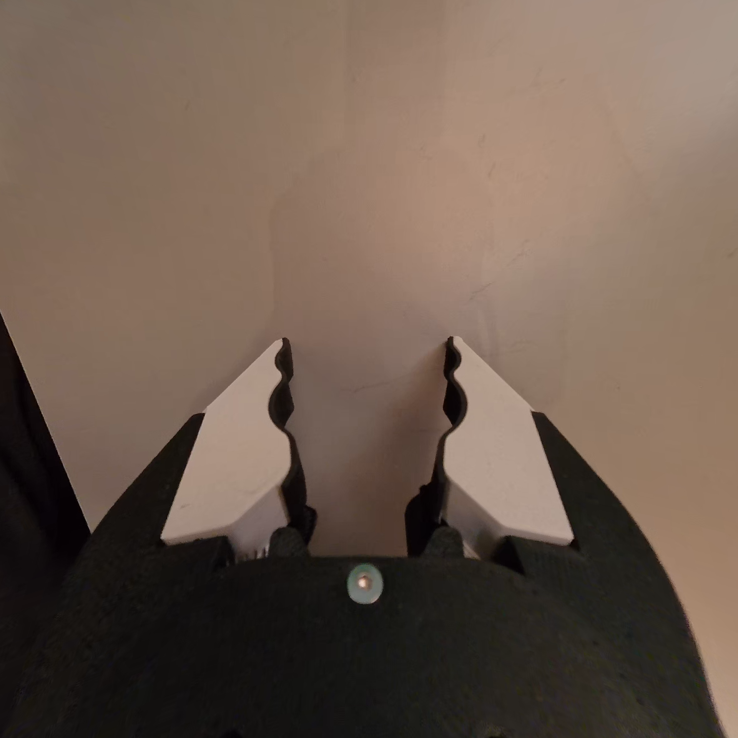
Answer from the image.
What's the camera depth reading for point (87, 231)?

15.5 centimetres

Could you work out the distance between point (268, 395) and point (272, 174)?

12.3 centimetres

Please tell me the depth of point (493, 707) as seen from the camera.

3.8 centimetres

